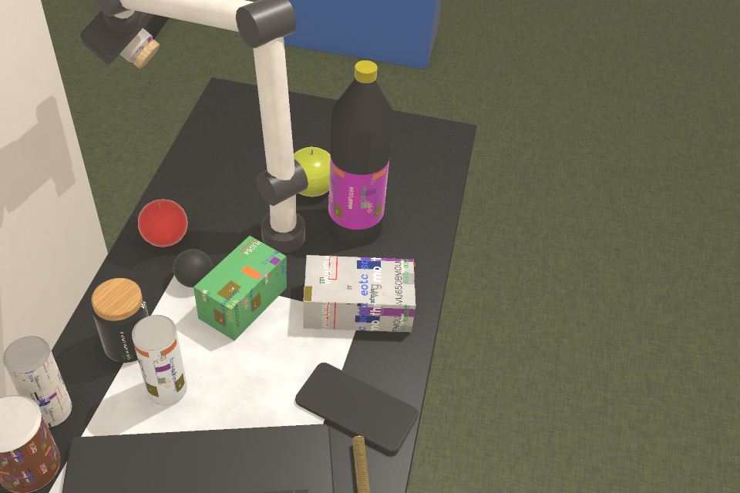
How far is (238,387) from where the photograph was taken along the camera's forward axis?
1.10 meters

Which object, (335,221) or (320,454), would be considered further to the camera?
(335,221)

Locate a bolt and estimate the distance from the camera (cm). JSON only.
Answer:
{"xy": [361, 464], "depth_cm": 101.6}

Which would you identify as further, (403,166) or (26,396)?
(403,166)

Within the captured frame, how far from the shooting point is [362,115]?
1109 millimetres

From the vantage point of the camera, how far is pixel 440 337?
218.7 centimetres

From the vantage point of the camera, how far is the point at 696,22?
131.78 inches

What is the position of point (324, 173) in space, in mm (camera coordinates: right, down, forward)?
(-74, -117, 1309)

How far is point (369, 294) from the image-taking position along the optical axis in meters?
1.14

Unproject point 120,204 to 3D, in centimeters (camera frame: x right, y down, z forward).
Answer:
(-75.1, -12.7, 244.7)

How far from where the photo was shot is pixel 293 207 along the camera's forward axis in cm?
122.5

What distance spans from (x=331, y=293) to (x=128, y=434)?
324mm

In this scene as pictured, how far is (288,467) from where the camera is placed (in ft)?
3.32

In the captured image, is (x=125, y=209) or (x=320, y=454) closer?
(x=320, y=454)

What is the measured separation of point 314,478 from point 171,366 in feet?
0.74

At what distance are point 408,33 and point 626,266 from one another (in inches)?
45.15

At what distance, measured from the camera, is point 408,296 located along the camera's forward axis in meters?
1.14

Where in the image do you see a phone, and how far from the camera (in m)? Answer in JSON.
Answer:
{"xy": [358, 407], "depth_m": 1.081}

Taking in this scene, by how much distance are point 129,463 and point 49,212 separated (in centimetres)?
88.3
